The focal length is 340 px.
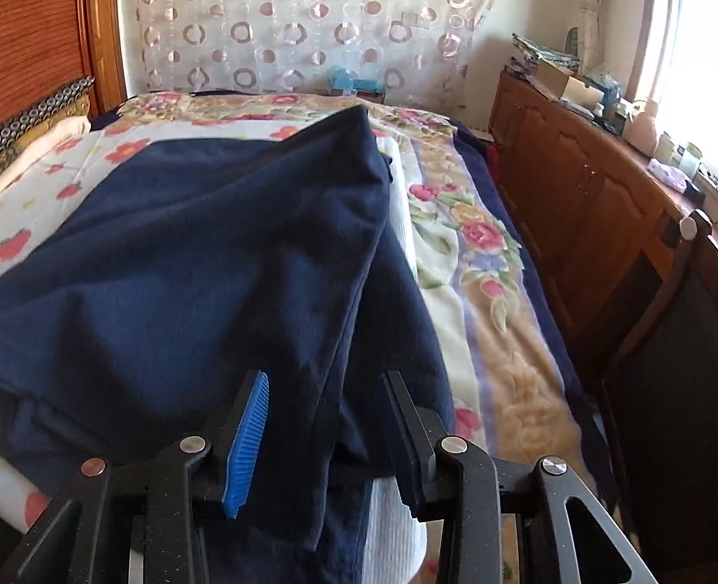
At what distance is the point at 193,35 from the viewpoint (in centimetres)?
153.0

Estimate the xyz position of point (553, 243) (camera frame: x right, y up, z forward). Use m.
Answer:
(0.831, 0.204, 1.316)

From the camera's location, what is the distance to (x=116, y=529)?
49 millimetres

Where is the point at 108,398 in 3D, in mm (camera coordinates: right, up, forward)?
(-135, -58, 149)

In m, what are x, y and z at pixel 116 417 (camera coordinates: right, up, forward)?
(-0.127, -0.067, 0.145)

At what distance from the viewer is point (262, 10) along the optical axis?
1459 mm

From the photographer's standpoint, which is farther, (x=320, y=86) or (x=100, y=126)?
(x=320, y=86)

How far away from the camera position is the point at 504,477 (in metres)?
0.072

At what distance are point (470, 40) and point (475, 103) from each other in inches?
16.61

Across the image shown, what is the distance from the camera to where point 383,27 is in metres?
1.558

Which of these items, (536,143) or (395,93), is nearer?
(536,143)

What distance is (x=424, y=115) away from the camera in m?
1.339

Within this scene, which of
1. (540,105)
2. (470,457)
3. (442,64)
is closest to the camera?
(470,457)

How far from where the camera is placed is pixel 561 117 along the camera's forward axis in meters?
1.200

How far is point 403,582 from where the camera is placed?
136 mm

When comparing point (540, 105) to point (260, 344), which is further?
point (540, 105)

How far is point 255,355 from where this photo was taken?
172 mm

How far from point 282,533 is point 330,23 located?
2162 millimetres

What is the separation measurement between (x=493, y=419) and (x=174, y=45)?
2.445 meters

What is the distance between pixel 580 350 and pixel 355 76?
5.953 ft

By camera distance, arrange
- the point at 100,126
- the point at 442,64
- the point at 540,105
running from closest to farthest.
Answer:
the point at 100,126 < the point at 540,105 < the point at 442,64

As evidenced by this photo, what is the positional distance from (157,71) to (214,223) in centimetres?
234.5

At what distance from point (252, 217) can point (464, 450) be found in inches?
7.99
